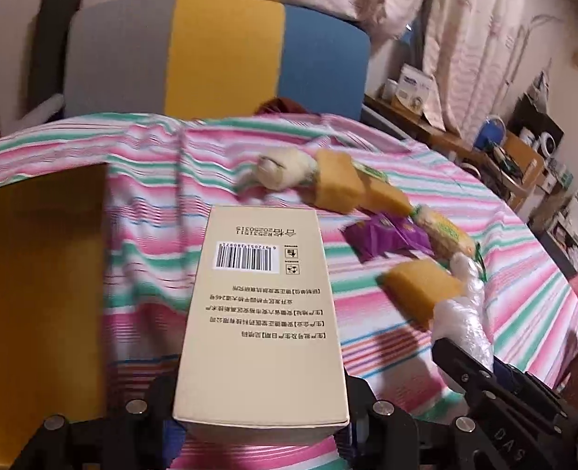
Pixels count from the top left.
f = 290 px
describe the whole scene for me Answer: A black gripper is holding a beige printed box over a surface covered in pink, green and white striped cloth. Several small packets and wrapped items, in tan, purple and white, lie on the cloth behind it. A brown panel stands at the left, with a grey, yellow and blue backrest at the back and a cluttered shelf on the right.
Give me the range from the camera to the point at <223, 47>. [inches] Answer: approx. 31.8 inches
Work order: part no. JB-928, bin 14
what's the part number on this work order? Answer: JB-928
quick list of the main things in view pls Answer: printed box, black gripper, striped cloth, small wrapped items, brown panel, cluttered shelf
From this vantage point, how far off is the box at <260, 314>? [inches] Answer: approx. 3.6 inches
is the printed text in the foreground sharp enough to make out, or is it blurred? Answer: fairly sharp, but upside down
